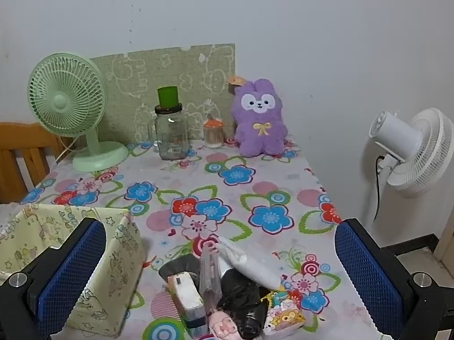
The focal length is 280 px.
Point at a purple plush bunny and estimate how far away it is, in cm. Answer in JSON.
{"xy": [256, 109], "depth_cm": 70.9}
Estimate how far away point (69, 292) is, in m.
0.07
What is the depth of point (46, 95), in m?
0.55
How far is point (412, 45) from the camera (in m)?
0.73
